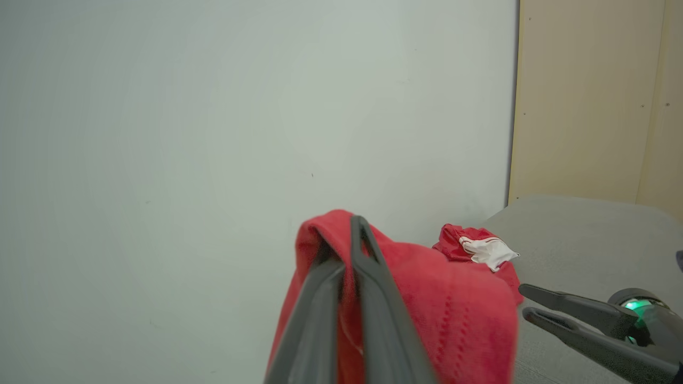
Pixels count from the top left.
closer one? point (186, 173) / point (594, 28)
A. point (594, 28)
B. point (186, 173)
B. point (186, 173)
Tell me how far into the scene point (595, 153) sits, measured from the camera.
A. 79 centimeters
B. 53 centimeters
C. 175 centimeters
D. 118 centimeters
D. 118 centimeters
Give me the range from the camera to point (109, 107).
A. 27 centimeters
B. 41 centimeters
C. 12 centimeters
D. 18 centimeters
B. 41 centimeters
Give the depth of point (351, 37) relative to the camera.
A. 219 centimeters
B. 124 centimeters
C. 70 centimeters
C. 70 centimeters
Tell me the distance from the viewpoint to point (102, 164).
A. 42 centimeters
B. 82 centimeters
A. 42 centimeters
So how far away from us is point (441, 154) in this picture?
A. 106 centimeters
B. 68 centimeters
A. 106 centimeters
Straight-line distance, point (441, 154) to point (595, 153)?
A. 159 centimeters
B. 315 centimeters
C. 80 centimeters
C. 80 centimeters
